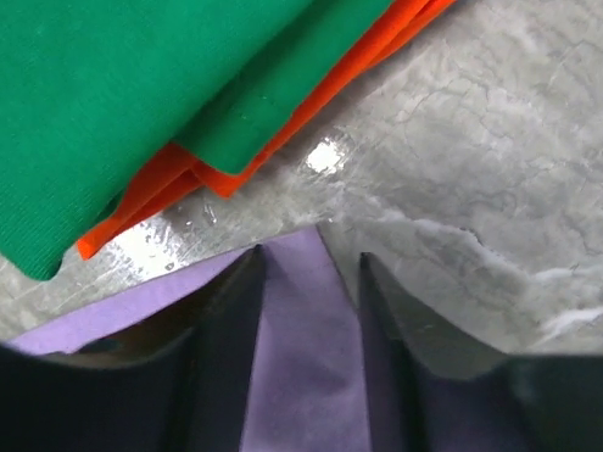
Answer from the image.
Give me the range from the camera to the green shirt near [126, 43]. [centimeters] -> around 9cm
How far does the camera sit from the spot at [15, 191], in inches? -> around 3in
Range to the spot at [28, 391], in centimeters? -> around 4cm
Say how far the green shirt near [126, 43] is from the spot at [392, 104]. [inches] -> around 3in
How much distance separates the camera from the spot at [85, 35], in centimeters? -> around 9cm
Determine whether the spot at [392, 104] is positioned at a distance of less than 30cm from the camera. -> yes
